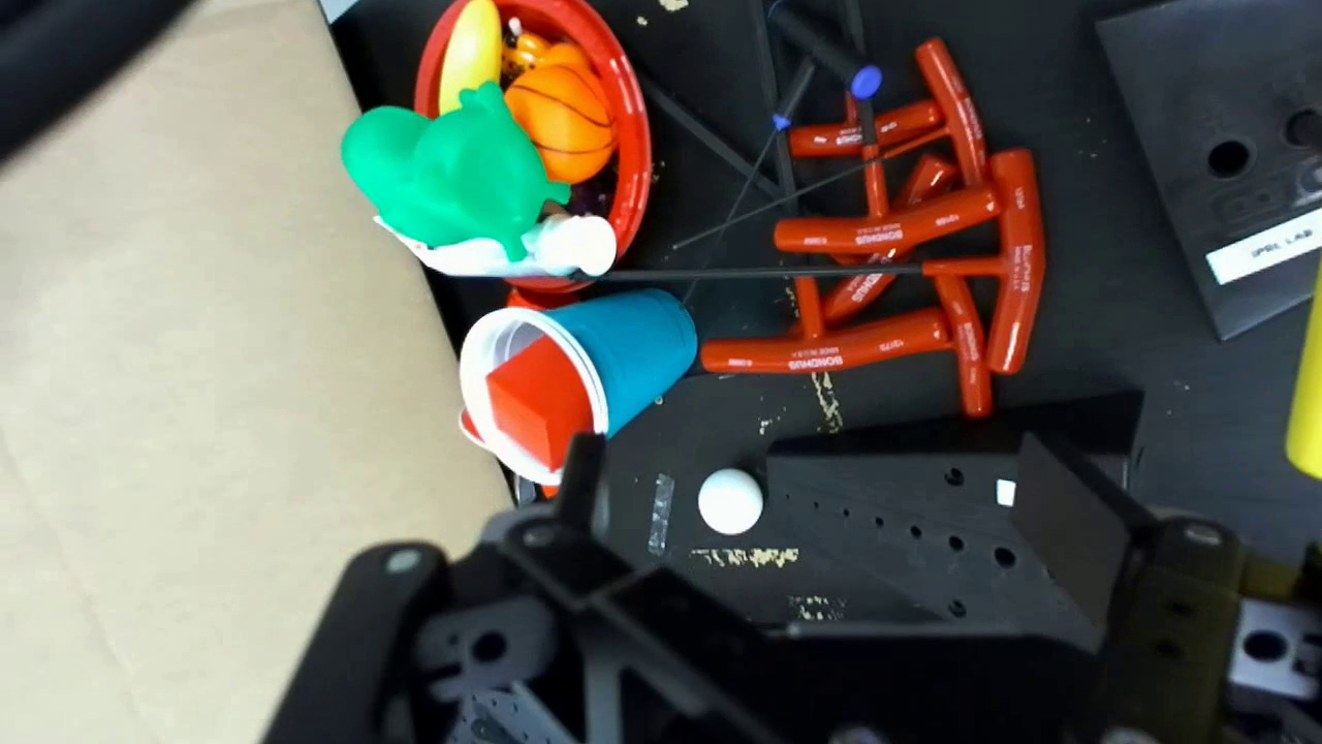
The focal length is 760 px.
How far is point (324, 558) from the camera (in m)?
0.53
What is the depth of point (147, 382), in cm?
47.8
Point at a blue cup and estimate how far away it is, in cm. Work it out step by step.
Position in the image: (635, 334)
Opposite edges: (608, 297), (659, 396)
Apparent size = √((659 − 608)² + (396 − 297)²) = 111 px
True size ≈ 6.4 cm
Distance = focal length × true size / apparent size = 760 × 6.4 / 111 = 43.8 cm
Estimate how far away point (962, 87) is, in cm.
33.4
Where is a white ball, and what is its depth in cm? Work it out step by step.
Position in the image: (731, 492)
Opposite edges: (707, 478), (753, 524)
Apparent size = √((753 − 707)² + (524 − 478)²) = 65 px
True size ≈ 3.9 cm
Distance = focal length × true size / apparent size = 760 × 3.9 / 65 = 45.6 cm
